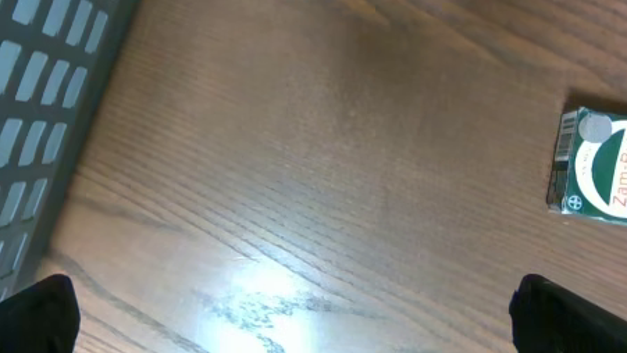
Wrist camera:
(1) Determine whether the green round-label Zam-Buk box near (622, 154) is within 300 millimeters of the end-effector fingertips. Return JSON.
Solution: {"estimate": true}
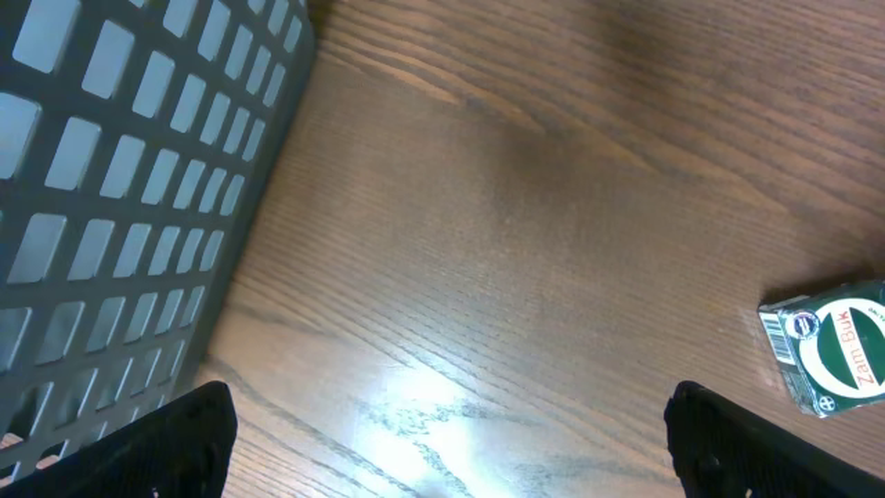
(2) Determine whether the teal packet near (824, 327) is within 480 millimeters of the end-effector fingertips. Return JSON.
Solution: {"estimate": true}
